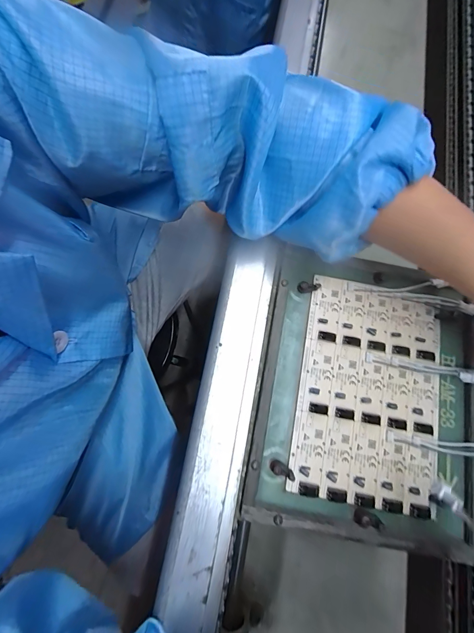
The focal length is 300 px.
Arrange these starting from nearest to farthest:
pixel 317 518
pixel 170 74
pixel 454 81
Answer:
pixel 170 74
pixel 317 518
pixel 454 81

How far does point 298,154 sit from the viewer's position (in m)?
0.200

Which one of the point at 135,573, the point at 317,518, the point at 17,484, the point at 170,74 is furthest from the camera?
the point at 135,573

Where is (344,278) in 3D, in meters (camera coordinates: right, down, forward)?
(0.111, -0.042, 0.297)

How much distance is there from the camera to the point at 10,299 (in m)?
0.200

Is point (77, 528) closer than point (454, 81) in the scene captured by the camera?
No

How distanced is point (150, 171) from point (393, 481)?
0.329 metres

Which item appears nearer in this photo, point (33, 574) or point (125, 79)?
point (125, 79)

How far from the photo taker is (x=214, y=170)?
21.4cm

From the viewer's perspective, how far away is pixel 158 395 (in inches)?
18.76

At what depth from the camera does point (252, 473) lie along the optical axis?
26.5 cm

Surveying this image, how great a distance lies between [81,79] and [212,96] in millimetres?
74

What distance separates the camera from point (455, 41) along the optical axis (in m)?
0.371

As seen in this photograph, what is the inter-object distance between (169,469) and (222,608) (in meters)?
0.266

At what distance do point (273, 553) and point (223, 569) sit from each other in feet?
0.409

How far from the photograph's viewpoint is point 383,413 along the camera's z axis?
0.278 meters

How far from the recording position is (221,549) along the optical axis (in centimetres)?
26.0

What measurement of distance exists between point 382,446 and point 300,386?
0.088m

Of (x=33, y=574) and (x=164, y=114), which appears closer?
(x=164, y=114)

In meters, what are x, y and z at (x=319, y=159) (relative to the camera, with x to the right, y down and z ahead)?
(0.059, -0.112, 0.196)

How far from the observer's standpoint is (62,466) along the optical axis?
10.73 inches

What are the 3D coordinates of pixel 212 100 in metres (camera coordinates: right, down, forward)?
(-0.014, -0.134, 0.170)
